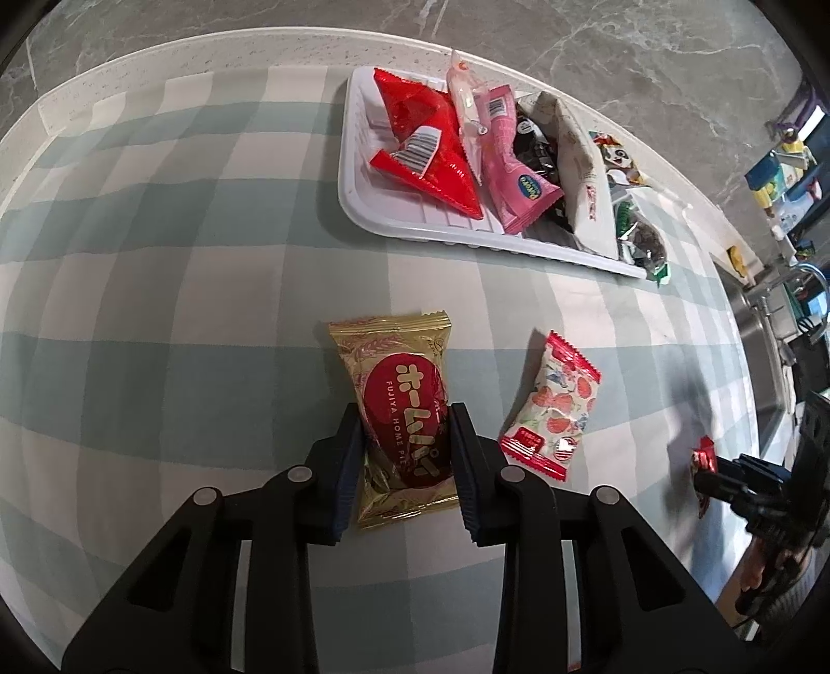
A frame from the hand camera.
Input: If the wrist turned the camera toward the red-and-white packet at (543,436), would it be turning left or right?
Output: right
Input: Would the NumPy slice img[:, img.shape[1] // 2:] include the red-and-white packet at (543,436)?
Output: yes
